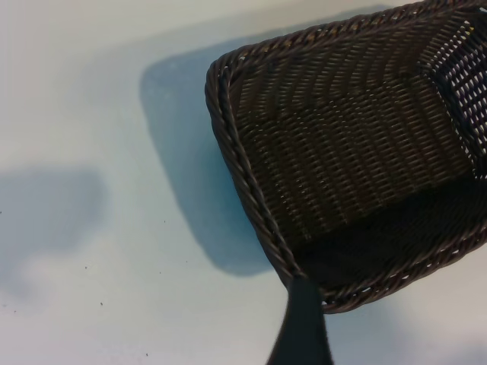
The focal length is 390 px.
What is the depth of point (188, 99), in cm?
37.6
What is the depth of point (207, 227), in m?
0.349
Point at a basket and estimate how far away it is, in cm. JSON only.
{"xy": [348, 123], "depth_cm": 40.4}
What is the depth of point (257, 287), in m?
0.347
